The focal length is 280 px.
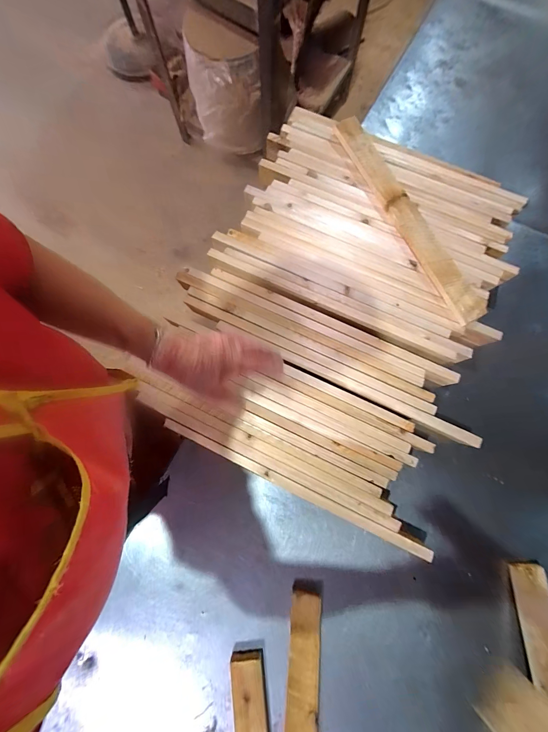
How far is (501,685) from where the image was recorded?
236 mm

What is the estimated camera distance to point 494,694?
9.12 inches

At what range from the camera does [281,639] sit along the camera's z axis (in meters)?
0.47

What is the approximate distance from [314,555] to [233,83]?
4.586 ft

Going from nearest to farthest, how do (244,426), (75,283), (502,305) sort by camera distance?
(75,283), (244,426), (502,305)

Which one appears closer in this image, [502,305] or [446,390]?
[446,390]

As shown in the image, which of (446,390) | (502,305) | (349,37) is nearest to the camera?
(446,390)

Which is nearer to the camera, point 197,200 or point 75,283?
point 75,283

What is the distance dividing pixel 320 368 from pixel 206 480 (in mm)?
300

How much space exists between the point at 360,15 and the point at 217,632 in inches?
86.43

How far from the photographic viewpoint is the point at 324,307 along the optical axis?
0.54m

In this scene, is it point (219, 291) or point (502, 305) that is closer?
point (219, 291)

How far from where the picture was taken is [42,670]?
177 mm

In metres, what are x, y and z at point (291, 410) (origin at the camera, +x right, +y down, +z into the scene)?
(0.031, 0.079, 0.499)

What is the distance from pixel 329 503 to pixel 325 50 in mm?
1982

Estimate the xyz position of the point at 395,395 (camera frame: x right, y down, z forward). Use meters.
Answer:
(0.220, 0.053, 0.505)

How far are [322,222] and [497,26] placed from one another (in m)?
0.80

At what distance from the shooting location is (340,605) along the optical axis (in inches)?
19.47

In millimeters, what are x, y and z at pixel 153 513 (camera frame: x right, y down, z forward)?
(-223, 273, 519)

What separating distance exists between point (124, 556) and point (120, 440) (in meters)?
0.38

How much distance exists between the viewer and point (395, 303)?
541 millimetres

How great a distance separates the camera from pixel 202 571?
498 millimetres

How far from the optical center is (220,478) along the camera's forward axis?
1.737 feet
